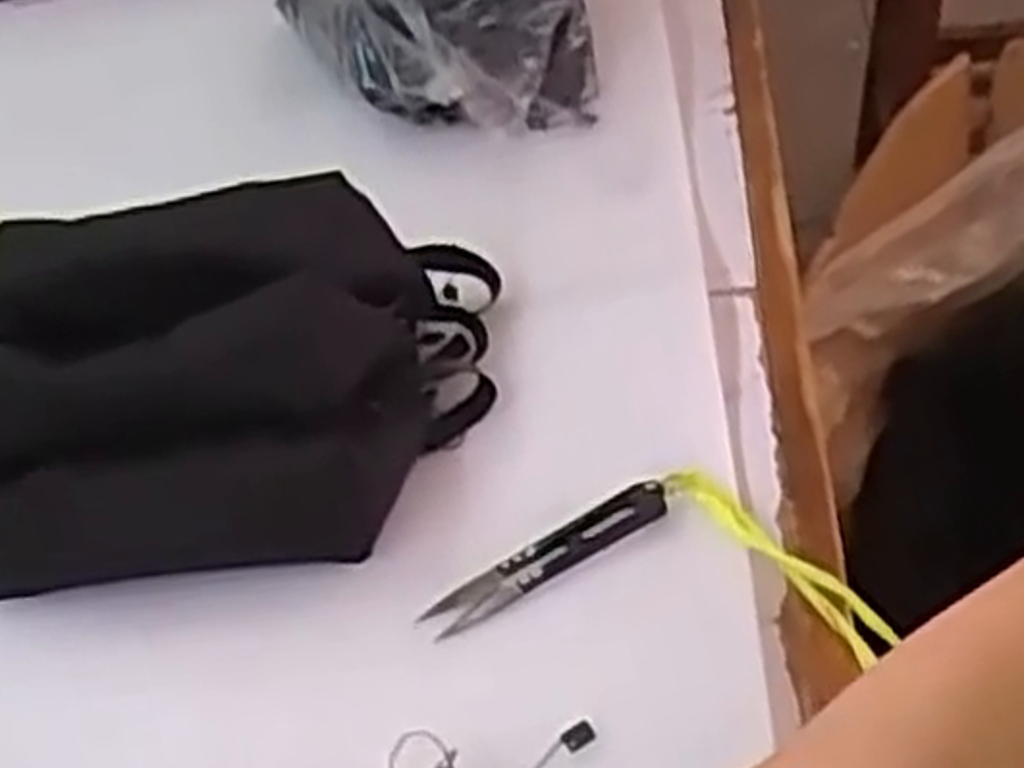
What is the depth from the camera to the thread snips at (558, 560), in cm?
53.7
